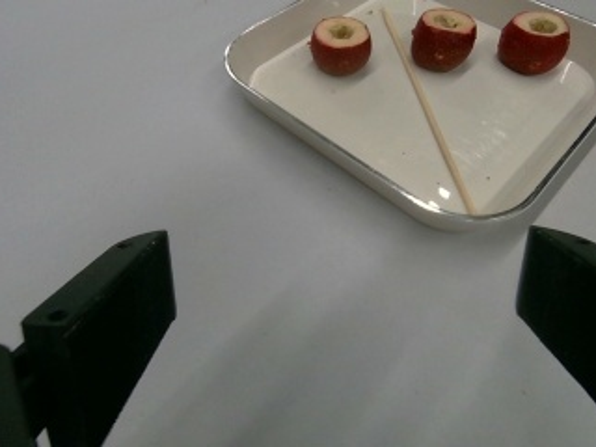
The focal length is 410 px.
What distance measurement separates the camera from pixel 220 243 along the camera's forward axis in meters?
0.154

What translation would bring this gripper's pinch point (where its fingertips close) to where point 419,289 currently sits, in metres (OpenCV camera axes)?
(0.031, 0.016, 0.027)

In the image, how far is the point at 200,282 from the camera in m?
0.145

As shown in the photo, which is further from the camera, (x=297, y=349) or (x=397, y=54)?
(x=397, y=54)

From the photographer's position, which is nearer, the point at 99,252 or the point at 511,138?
the point at 99,252

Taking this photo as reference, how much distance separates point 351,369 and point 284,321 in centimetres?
2.7

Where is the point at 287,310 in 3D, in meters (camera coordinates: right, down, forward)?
(-0.003, 0.030, 0.138)

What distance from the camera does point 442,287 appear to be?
0.462 ft

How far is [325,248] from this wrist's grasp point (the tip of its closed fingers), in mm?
38

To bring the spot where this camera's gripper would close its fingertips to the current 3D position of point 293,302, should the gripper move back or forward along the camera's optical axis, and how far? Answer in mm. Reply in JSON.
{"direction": "forward", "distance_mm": 26}

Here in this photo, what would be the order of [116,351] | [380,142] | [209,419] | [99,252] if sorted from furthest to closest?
1. [380,142]
2. [99,252]
3. [209,419]
4. [116,351]

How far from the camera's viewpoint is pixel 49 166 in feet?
0.583

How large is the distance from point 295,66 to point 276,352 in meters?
0.145

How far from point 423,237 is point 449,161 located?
0.126ft

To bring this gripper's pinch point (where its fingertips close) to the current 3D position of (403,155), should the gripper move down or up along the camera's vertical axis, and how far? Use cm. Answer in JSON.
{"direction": "up", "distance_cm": 3.7}

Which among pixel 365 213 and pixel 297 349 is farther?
pixel 365 213

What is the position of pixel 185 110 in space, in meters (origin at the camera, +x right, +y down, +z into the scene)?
(-0.054, -0.054, 0.195)

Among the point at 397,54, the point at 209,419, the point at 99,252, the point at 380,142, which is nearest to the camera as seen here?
the point at 209,419

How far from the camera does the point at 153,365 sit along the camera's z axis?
12.9 cm

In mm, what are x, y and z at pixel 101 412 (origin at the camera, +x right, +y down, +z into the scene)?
(-33, 31, 67)

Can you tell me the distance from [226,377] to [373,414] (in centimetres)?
4.6

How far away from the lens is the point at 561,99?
0.190 meters

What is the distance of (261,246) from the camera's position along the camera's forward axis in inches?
5.98

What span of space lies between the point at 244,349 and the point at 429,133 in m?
0.121

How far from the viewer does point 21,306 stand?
0.466ft

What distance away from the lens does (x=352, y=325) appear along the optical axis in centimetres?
13.5

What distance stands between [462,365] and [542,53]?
152 millimetres
